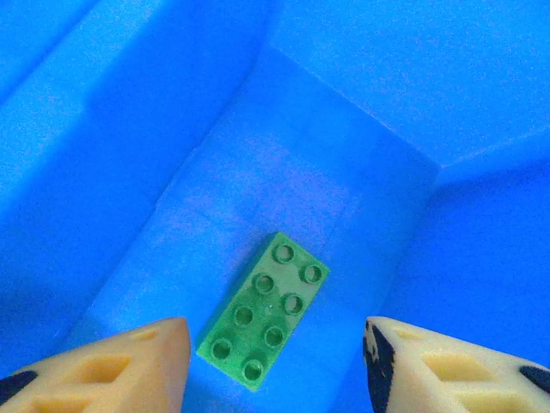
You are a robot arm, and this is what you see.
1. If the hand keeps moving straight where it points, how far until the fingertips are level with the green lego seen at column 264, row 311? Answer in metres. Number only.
0.045
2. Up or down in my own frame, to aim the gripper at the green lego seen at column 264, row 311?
down
